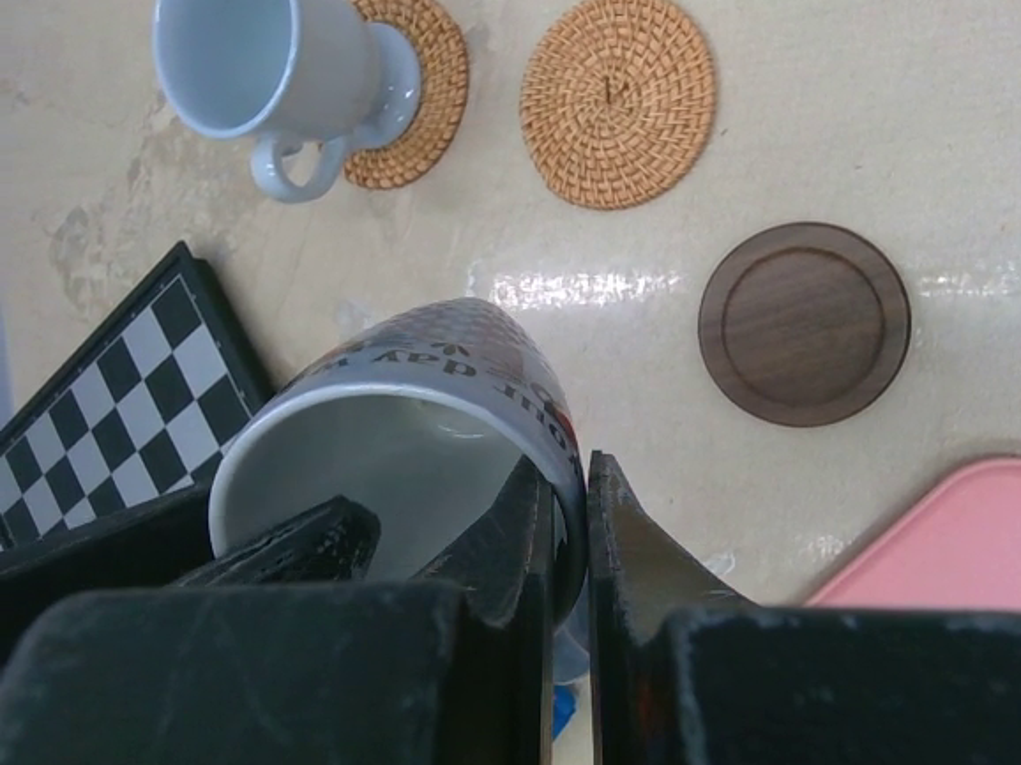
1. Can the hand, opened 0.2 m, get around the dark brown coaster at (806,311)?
Yep.
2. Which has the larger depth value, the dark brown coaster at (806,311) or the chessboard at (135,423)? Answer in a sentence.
Of the dark brown coaster at (806,311) and the chessboard at (135,423), the one farther from the camera is the chessboard.
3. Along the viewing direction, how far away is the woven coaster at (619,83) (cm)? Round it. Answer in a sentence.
The woven coaster at (619,83) lies at roughly 32 cm from the camera.
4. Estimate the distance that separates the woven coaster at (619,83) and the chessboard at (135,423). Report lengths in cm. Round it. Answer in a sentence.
The Euclidean distance from the woven coaster at (619,83) to the chessboard at (135,423) measures 39 cm.
